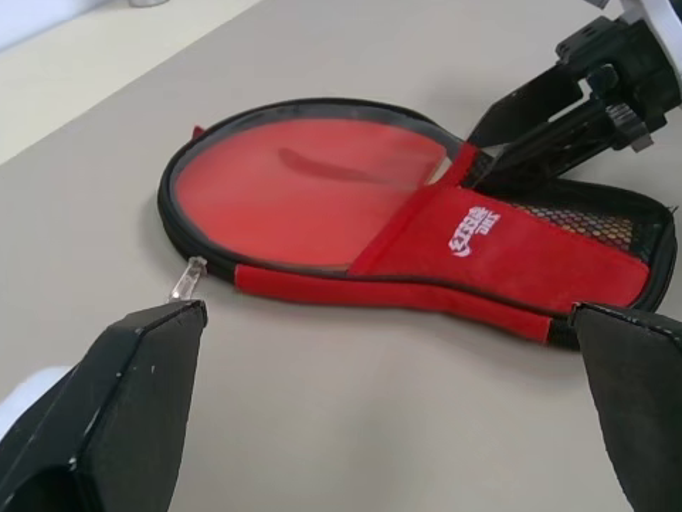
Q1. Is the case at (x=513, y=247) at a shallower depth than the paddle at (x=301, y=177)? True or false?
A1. True

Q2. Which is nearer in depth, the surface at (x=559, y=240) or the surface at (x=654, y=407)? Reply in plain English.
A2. That would be the surface at (x=654, y=407).

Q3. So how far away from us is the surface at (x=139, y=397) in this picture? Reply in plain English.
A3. It's about 70 millimetres away.

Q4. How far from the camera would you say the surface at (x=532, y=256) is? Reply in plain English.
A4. Estimated at 252 millimetres.

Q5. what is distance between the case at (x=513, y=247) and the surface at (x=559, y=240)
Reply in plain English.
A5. That's roughly 21 millimetres.

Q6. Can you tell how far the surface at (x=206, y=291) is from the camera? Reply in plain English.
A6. Depth: 271 millimetres.

